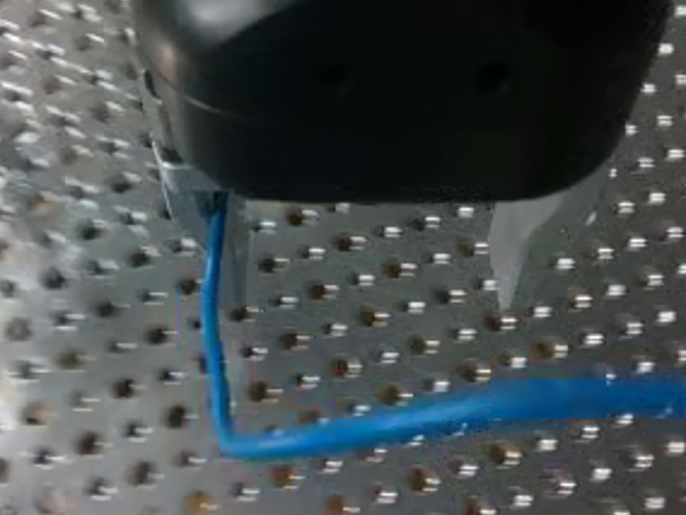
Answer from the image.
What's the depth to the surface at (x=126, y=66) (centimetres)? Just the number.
26.9
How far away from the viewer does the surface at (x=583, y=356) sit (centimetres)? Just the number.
25.7
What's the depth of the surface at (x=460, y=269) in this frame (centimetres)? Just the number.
26.1
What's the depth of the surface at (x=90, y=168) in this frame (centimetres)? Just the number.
25.7
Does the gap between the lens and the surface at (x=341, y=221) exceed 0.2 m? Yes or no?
Yes.
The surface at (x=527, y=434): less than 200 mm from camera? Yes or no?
No.
